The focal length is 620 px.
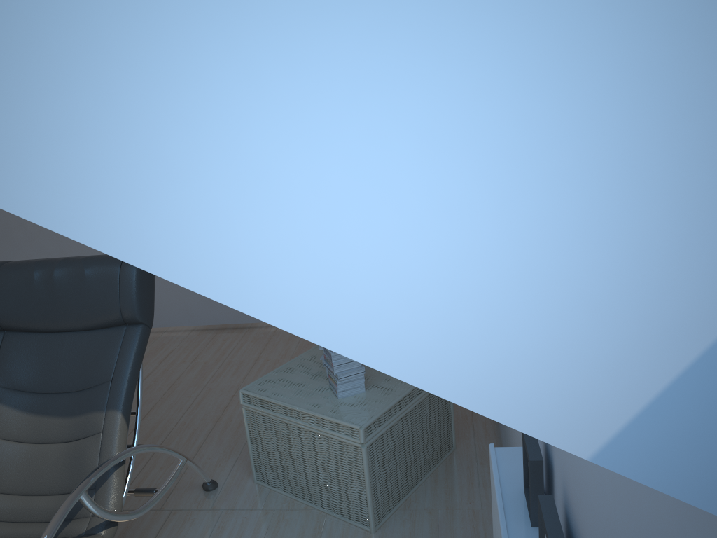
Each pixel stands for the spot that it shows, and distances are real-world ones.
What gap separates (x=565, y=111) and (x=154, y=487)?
3.23m

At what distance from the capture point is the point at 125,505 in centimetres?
301

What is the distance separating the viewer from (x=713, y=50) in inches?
13.1

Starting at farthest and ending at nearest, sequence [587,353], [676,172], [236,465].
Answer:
1. [236,465]
2. [587,353]
3. [676,172]

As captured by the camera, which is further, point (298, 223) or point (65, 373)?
point (65, 373)

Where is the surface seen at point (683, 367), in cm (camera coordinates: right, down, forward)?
(20, 6, 39)

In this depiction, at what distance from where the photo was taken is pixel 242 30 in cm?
36

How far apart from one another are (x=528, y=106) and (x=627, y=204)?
0.27 ft

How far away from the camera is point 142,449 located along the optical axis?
241 centimetres

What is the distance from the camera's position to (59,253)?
5188 mm

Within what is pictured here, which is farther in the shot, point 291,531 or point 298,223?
point 291,531

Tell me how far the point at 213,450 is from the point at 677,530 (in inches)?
121

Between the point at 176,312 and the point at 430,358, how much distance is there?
5068 mm

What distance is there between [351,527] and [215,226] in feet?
8.42

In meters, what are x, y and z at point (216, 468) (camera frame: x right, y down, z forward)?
(-0.74, 1.04, 3.23)

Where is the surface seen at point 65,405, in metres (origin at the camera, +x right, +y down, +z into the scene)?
(-1.17, 0.55, 2.48)

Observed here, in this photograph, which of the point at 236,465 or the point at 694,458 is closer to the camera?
the point at 694,458

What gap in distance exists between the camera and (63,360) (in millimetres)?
2561

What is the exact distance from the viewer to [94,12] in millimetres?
368

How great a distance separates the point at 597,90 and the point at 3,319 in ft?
9.20

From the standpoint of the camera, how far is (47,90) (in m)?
0.39

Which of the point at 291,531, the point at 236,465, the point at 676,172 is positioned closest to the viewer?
the point at 676,172

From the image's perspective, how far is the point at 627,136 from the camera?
13.9 inches
